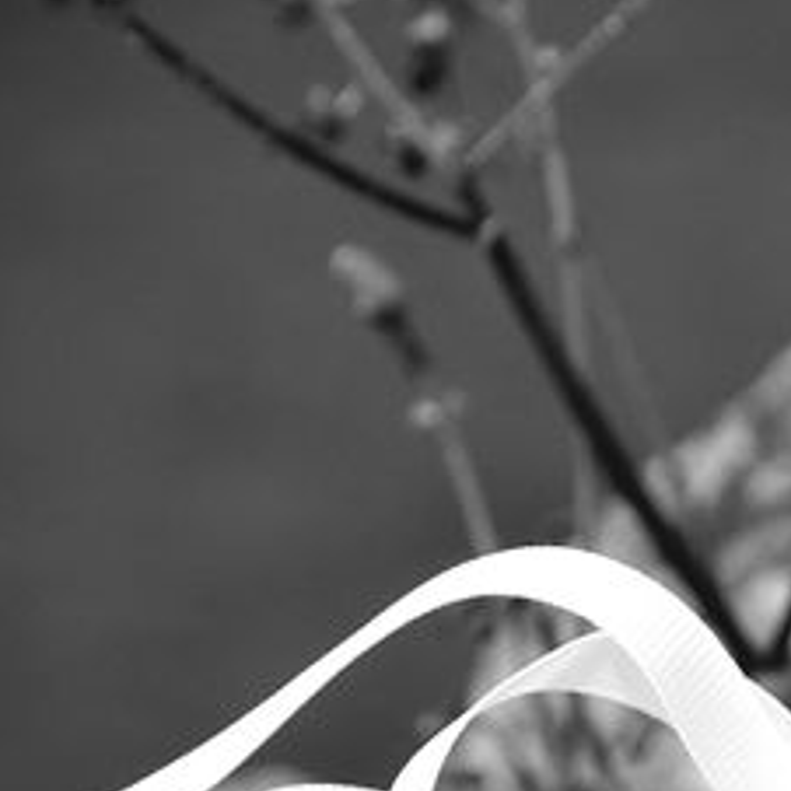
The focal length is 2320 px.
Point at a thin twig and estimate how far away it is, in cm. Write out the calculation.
Position in the image: (596, 421)
Edges: (460, 190), (747, 666)
Span in the image = √((747 − 460)² + (666 − 190)²) = 556 px
True span ≈ 9.8 cm
Distance from the camera = focal length × true span ÷ span in the image = 2320 × 9.8 ÷ 556 = 40.9 cm
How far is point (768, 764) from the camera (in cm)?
26.9
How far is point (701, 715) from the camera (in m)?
0.267
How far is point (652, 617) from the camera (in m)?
0.266
